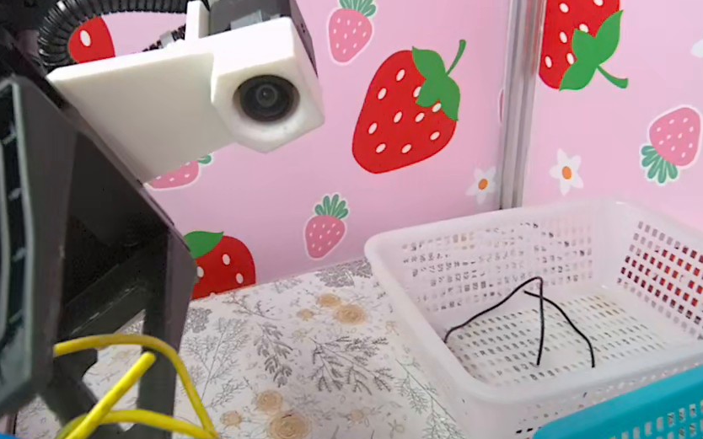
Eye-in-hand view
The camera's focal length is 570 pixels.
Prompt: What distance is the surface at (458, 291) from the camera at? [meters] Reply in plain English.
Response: Relative to the camera, the surface at (458, 291) sits at a depth of 0.66 m.

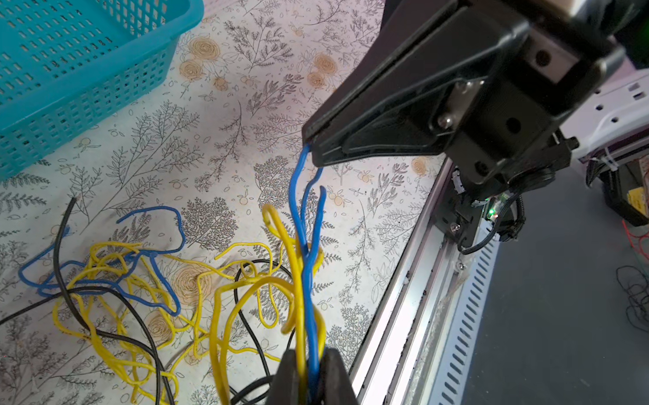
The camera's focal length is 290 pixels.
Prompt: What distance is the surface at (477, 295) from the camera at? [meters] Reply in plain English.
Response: Relative to the camera, the surface at (477, 295) sits at a depth of 0.42 m.

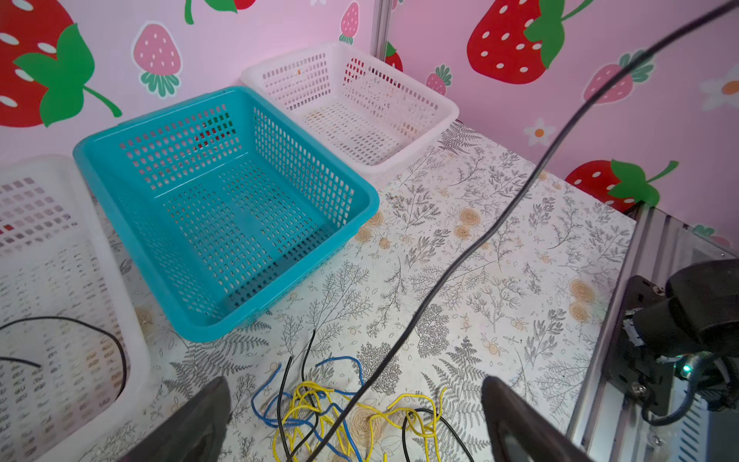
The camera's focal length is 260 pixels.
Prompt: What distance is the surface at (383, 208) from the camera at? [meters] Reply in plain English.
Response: Relative to the camera, the surface at (383, 208) sits at a depth of 0.47 m.

